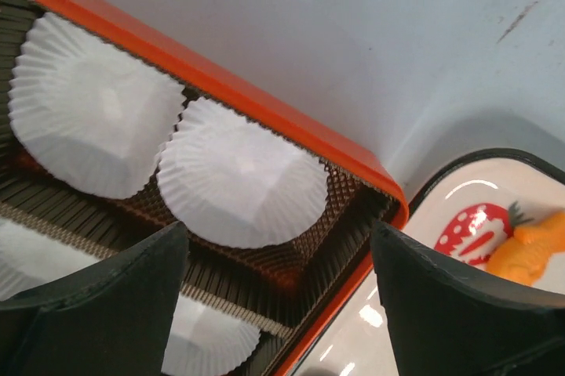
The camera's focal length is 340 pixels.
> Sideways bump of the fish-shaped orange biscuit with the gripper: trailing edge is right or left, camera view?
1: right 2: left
2: left
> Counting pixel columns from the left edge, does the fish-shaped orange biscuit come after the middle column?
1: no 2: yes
2: yes
